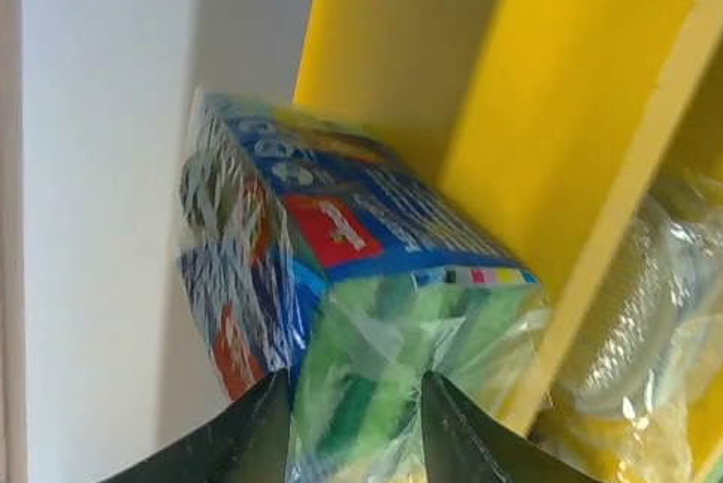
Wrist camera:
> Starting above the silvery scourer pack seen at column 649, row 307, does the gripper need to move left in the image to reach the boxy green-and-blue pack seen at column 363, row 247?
yes
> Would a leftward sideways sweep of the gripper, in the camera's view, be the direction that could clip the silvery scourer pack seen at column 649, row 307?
no
